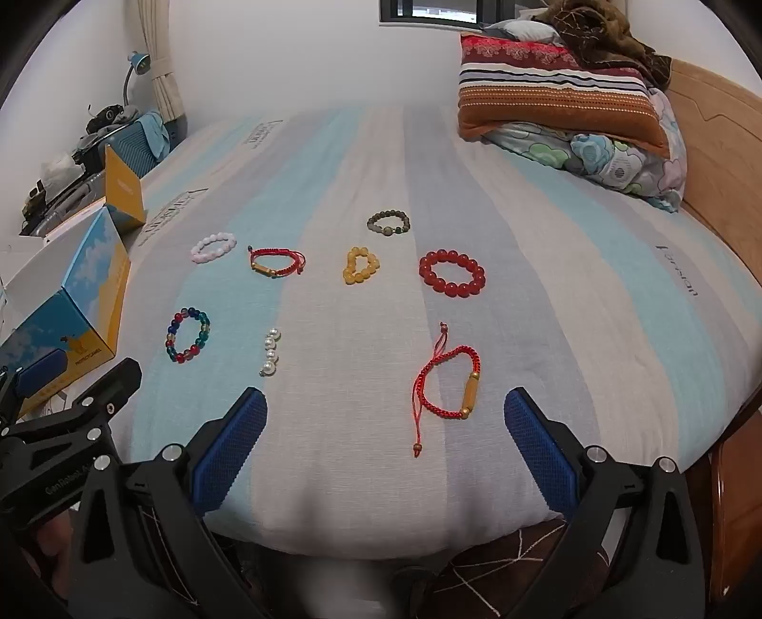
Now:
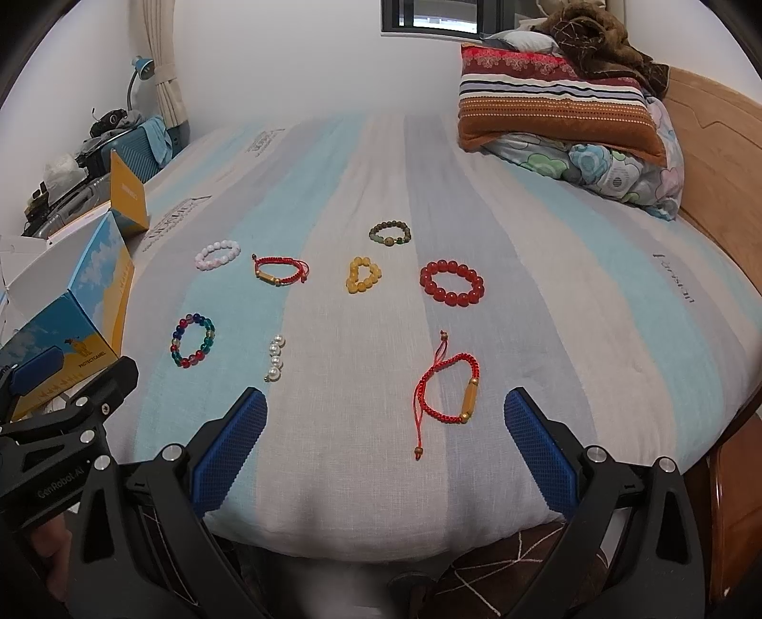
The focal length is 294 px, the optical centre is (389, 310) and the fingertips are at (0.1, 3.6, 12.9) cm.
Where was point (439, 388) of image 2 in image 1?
[438, 382]
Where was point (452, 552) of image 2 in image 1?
[451, 550]
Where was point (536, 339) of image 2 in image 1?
[537, 332]
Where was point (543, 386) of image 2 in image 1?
[544, 381]
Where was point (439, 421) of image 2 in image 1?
[439, 416]
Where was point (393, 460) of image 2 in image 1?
[391, 457]
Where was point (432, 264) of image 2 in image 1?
[432, 254]
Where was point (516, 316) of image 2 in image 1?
[518, 308]
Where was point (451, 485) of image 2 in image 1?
[450, 483]
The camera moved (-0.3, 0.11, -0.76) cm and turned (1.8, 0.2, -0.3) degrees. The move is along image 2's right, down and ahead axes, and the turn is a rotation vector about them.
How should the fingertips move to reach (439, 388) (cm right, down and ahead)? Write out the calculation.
In image 1: (438, 382)
Lens distortion: small
Corrected for the turn = (438, 382) rotated by (-1.8, -0.2, 0.3) degrees = (437, 392)
Shift in y = 392 - 388 = 4 px, too small to triangulate
Depth by eye: about 24.2 cm
Right of the camera: about 4.3 cm
Down from the camera: about 6.6 cm
Offset = (right, down, depth) - fingertips = (4.3, 6.6, 24.2) - (0.1, 3.6, 12.9) = (4.2, 3.0, 11.3) cm
Would closing now pinch that exact spot? no
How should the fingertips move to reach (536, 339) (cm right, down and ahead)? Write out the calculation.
In image 1: (537, 332)
Lens distortion: small
Corrected for the turn = (537, 332) rotated by (-1.8, -0.2, 0.3) degrees = (536, 342)
Shift in y = 342 - 339 = 3 px, too small to triangulate
Depth by eye: about 27.8 cm
Right of the camera: about 15.4 cm
Down from the camera: about 3.0 cm
Offset = (right, down, depth) - fingertips = (15.4, 3.0, 27.8) - (0.1, 3.6, 12.9) = (15.3, -0.6, 14.9) cm
Would closing now pinch that exact spot? no
